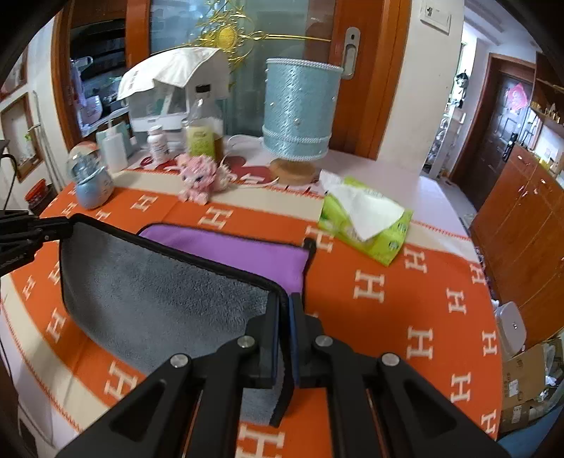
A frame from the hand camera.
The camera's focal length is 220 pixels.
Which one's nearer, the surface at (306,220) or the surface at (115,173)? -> The surface at (306,220).
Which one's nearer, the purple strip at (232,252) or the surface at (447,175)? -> The purple strip at (232,252).
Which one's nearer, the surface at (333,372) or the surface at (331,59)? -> The surface at (333,372).
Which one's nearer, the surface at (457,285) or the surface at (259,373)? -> The surface at (259,373).
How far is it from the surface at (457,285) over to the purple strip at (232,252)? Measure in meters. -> ~0.384 m.
